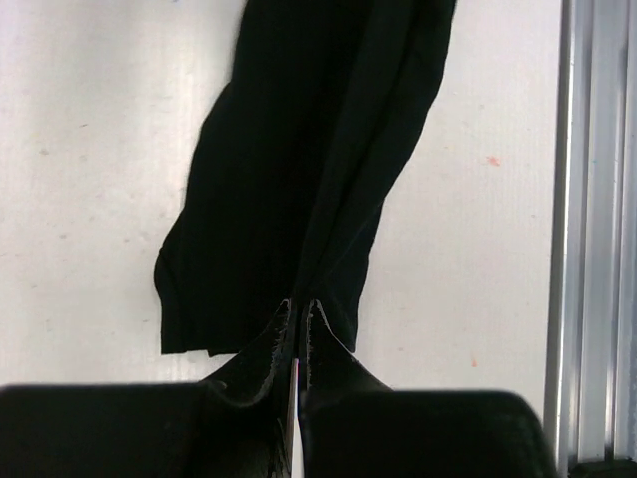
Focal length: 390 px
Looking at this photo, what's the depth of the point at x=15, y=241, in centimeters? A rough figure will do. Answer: 20 centimeters.
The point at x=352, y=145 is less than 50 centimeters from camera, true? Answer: Yes.
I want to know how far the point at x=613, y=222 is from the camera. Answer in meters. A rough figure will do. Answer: 0.27 meters.
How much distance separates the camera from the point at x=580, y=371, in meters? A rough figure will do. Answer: 0.26 meters.
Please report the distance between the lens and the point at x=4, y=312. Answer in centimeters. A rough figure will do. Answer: 20 centimeters.
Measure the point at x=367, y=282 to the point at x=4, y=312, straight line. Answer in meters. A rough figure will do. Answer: 0.19 meters.
